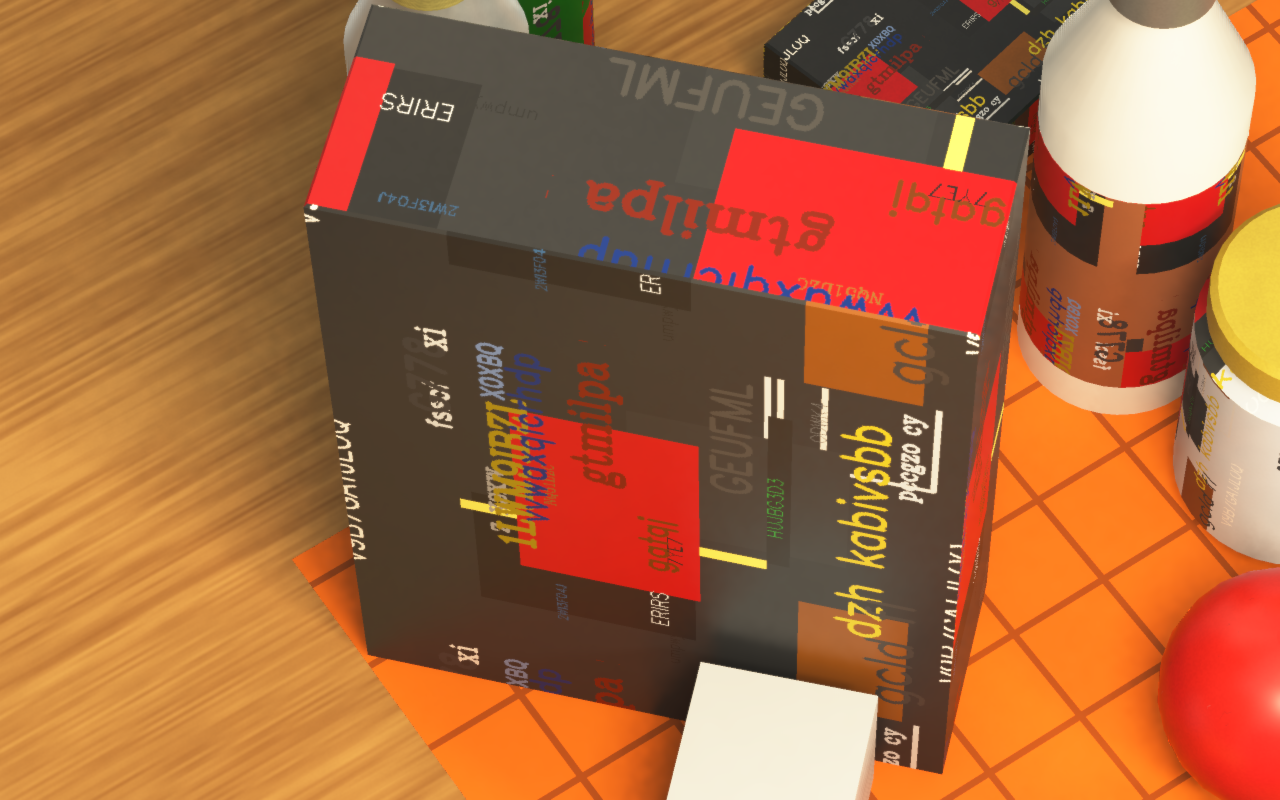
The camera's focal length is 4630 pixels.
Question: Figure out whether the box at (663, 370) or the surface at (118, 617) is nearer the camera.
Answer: The box at (663, 370).

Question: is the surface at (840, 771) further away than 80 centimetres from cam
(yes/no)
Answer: Yes.

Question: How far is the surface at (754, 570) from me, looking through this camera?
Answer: About 120 centimetres.

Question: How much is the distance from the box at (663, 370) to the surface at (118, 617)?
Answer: About 24 centimetres.

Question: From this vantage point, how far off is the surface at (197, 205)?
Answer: About 138 centimetres.

